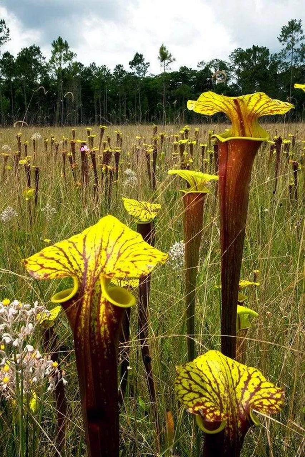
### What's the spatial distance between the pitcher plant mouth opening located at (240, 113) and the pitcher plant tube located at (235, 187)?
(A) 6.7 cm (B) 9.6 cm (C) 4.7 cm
B

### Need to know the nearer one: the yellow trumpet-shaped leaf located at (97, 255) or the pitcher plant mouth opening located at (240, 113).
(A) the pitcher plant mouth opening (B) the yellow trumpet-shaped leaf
B

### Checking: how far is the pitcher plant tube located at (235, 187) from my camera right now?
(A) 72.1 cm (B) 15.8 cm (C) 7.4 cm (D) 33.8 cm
A

